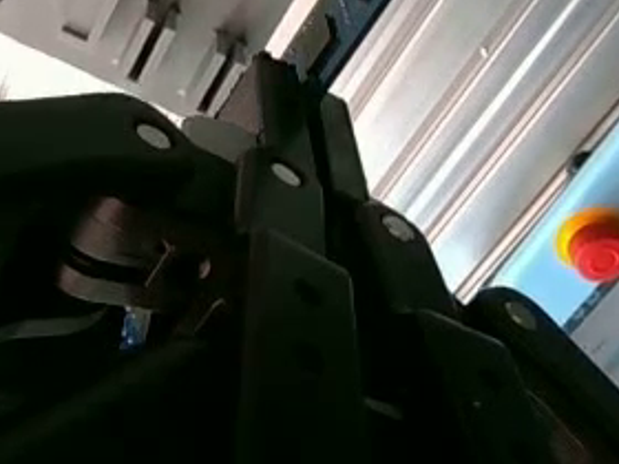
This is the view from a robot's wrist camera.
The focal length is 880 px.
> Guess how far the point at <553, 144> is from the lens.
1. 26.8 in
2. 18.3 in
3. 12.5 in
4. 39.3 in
2. 18.3 in
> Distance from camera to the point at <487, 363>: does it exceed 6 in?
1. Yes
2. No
2. No
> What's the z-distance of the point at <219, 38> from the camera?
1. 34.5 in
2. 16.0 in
2. 16.0 in
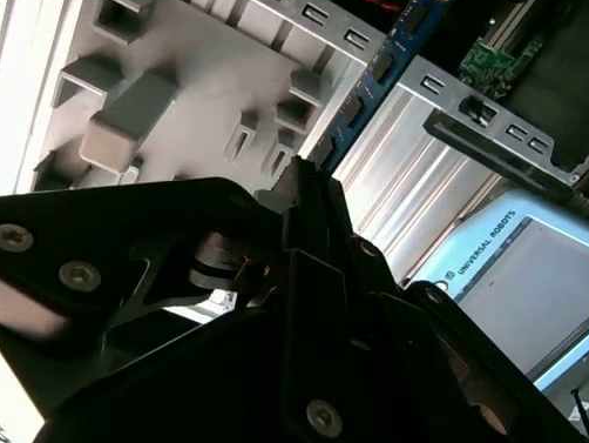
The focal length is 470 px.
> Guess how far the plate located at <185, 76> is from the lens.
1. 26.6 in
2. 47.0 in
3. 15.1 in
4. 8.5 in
3. 15.1 in
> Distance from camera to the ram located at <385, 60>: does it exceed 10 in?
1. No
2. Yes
1. No
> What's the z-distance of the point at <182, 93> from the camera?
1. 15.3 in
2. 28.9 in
1. 15.3 in
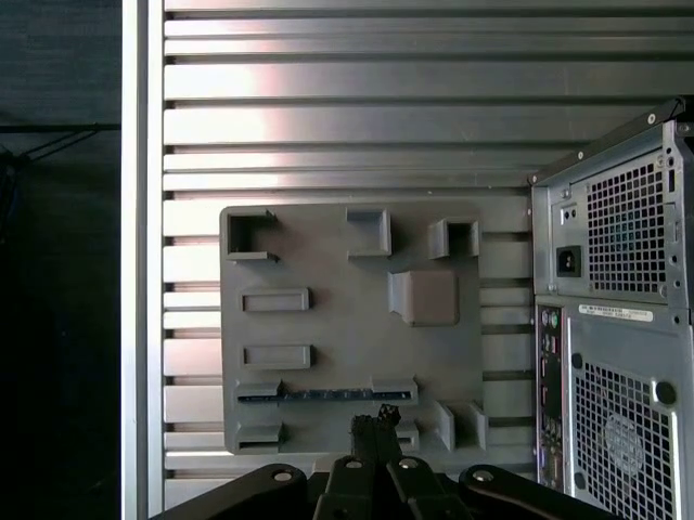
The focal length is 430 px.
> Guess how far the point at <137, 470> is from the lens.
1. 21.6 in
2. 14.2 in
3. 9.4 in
2. 14.2 in
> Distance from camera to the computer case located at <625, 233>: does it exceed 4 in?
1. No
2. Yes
2. Yes
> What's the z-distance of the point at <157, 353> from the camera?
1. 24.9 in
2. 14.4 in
2. 14.4 in
